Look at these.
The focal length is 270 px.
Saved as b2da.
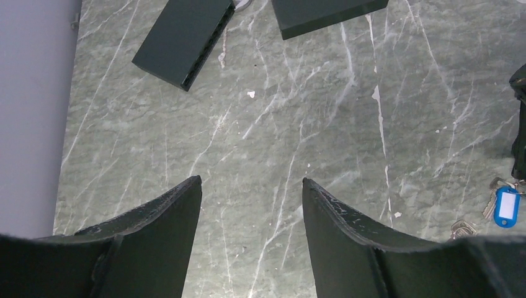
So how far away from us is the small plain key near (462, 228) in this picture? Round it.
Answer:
~13 inches.
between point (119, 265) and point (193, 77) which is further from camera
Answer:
Point (193, 77).
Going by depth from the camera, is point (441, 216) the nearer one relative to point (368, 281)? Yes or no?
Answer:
No.
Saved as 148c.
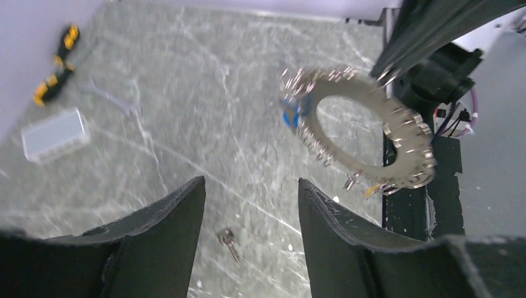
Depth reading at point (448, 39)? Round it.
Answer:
~6 inches.
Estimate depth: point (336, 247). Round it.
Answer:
~3 inches.
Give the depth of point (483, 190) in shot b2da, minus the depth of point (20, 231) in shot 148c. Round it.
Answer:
-4 inches.
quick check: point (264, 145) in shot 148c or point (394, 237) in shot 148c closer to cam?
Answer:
Point (394, 237) in shot 148c.
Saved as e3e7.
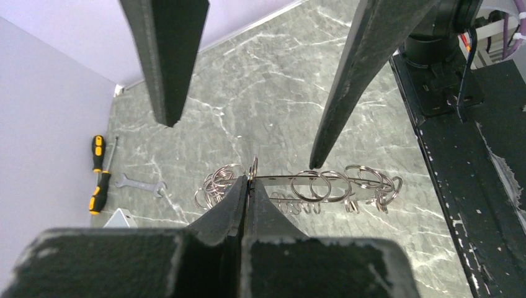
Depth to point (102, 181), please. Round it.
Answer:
~25 inches.
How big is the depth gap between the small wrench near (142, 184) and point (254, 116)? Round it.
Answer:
~3 inches.
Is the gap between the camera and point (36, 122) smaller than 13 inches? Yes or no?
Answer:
No.
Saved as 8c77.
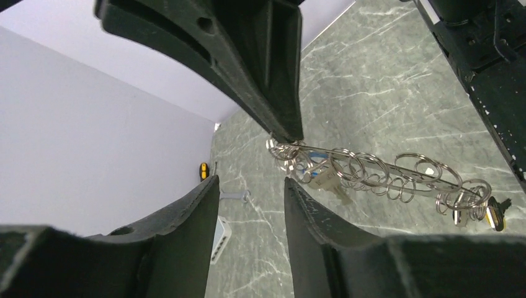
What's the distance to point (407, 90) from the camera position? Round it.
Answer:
~16 inches.
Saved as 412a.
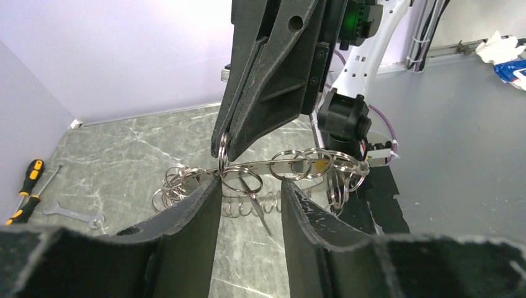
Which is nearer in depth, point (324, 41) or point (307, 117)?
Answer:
Point (324, 41).
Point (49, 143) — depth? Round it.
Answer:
~29 inches.
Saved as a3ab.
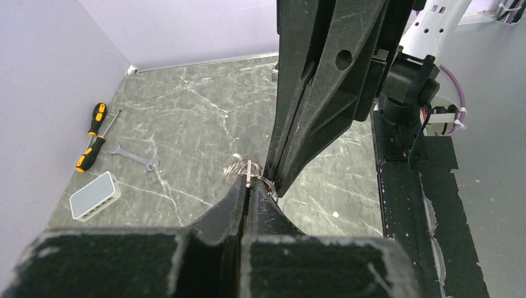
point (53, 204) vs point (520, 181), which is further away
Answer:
Point (53, 204).
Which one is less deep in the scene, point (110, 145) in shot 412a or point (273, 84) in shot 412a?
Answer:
Point (273, 84) in shot 412a.
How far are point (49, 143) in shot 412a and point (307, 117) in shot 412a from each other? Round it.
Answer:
~28 inches.
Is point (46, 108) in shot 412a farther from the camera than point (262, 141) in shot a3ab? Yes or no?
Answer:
Yes.
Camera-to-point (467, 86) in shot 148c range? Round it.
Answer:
~15 inches.
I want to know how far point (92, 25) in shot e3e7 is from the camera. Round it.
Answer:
~24 inches.
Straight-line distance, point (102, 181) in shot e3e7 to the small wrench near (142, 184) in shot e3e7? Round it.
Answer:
~5 inches.
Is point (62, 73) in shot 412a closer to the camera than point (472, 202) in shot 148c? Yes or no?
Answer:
No.
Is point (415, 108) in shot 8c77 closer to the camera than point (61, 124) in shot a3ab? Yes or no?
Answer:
Yes.
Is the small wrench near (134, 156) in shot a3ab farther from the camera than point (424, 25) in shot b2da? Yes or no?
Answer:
Yes.
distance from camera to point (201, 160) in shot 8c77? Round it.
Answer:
~36 inches.
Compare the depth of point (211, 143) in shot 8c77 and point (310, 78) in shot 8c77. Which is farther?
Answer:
Point (211, 143) in shot 8c77.
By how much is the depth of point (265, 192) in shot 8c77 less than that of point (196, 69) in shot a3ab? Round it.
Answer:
6 inches.
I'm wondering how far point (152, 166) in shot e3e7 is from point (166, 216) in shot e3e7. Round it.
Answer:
~5 inches.
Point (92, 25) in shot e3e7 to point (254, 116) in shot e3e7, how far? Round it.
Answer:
~18 inches.
